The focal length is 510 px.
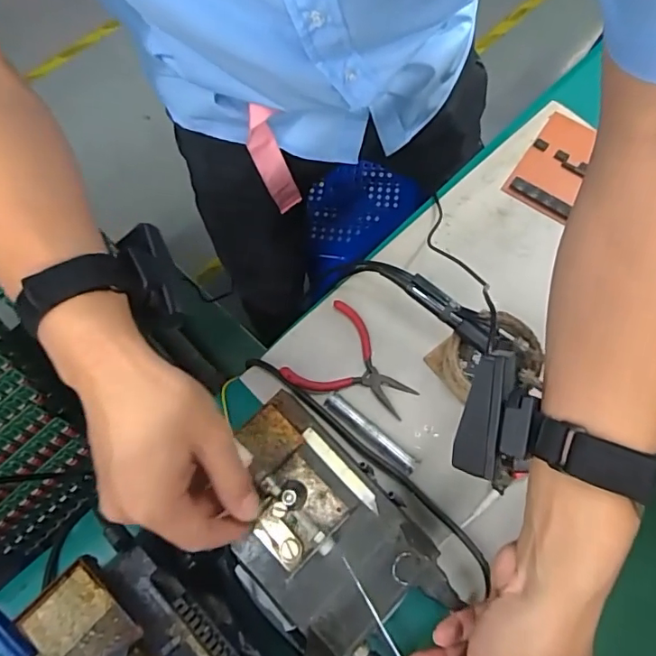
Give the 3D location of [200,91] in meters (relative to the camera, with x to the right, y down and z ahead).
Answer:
(-0.117, -0.218, 0.468)

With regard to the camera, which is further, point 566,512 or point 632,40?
point 566,512

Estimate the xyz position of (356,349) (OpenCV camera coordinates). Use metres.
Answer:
(0.029, 0.021, 0.505)

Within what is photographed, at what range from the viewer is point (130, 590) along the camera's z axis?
371 mm

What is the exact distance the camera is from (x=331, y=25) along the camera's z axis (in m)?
0.341

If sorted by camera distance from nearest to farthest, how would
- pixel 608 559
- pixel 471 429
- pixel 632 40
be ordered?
pixel 632 40, pixel 608 559, pixel 471 429

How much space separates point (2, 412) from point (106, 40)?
1201 millimetres

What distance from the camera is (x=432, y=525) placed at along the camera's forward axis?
452 millimetres

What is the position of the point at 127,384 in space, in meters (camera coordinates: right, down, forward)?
(-0.112, 0.032, 0.295)

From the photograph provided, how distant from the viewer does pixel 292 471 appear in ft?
1.337

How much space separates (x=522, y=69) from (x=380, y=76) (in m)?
1.357

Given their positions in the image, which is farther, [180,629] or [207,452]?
[180,629]

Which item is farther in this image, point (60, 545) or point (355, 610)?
point (60, 545)

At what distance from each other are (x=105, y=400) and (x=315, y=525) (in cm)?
18.6

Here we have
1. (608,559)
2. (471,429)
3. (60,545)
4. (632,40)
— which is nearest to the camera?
(632,40)

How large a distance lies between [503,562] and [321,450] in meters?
0.162

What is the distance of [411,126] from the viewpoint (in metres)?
0.565

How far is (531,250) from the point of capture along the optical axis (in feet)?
1.742

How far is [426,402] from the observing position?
1.604 feet

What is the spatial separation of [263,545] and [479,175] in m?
0.436

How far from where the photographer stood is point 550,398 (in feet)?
0.902

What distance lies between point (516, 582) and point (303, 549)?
0.168 m

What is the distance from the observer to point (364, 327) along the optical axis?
510mm
